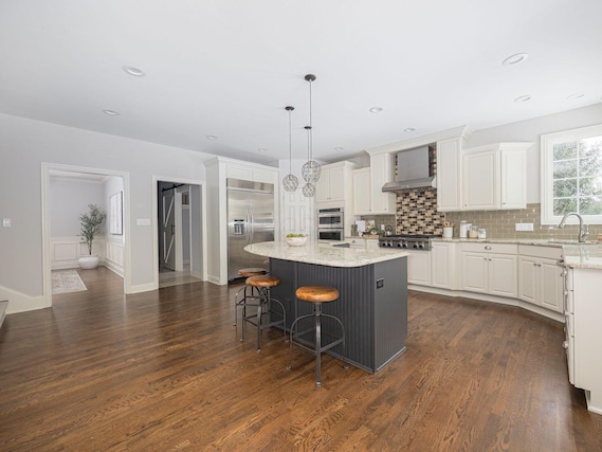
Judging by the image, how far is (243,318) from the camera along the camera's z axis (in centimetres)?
286

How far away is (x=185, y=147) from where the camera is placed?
5.46 m

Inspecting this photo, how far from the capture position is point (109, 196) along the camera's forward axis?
26.1 ft

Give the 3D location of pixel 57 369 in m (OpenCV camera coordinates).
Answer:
(-1.96, 1.16, 2.37)

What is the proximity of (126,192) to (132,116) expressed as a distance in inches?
58.9

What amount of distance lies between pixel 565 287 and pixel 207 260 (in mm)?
5423

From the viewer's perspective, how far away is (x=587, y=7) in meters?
1.95

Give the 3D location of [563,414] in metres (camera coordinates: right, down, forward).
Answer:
(1.57, 1.13, 1.68)

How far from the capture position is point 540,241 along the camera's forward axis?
3474mm

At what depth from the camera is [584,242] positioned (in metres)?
3.16

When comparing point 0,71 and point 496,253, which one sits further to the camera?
point 496,253

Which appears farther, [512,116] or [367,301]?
[512,116]

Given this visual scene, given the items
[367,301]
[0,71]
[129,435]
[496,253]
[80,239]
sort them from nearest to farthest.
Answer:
1. [129,435]
2. [367,301]
3. [0,71]
4. [496,253]
5. [80,239]

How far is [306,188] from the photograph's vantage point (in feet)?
12.6

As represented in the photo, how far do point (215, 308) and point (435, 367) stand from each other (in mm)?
2805

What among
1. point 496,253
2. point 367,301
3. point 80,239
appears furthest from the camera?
point 80,239

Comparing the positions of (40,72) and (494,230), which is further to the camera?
(494,230)

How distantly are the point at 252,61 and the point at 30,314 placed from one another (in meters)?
4.26

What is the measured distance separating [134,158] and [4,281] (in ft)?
7.94

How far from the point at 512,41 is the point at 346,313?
261 cm

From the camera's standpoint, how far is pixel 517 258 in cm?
371

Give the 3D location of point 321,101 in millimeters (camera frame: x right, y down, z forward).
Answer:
(248, -1509, 3478)

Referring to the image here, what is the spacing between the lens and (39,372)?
2335 millimetres
